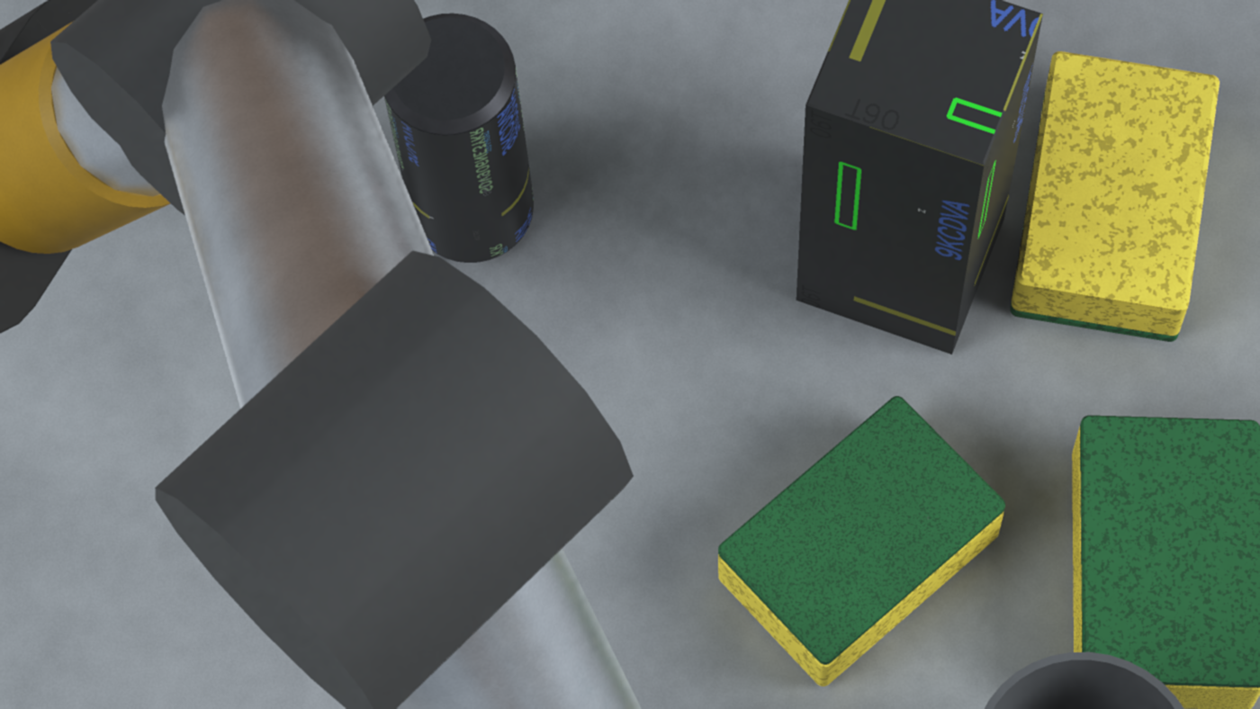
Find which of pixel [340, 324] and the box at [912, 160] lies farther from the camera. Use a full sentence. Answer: Seen from the camera, of pixel [340, 324] and the box at [912, 160] the further one is the box at [912, 160].
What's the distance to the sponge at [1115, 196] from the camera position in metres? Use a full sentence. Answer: The camera is separated from the sponge at [1115, 196] by 1.35 metres.
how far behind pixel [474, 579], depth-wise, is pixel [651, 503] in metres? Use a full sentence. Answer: The additional distance from the camera to pixel [651, 503], beyond pixel [474, 579], is 0.59 metres.
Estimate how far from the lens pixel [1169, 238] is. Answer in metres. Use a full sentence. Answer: The range from the camera to pixel [1169, 238] is 1.34 metres.
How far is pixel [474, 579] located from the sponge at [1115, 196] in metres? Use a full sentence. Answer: Measured in 3D, the distance from pixel [474, 579] to the sponge at [1115, 196] is 0.65 metres.
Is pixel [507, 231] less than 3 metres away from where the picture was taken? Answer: Yes.
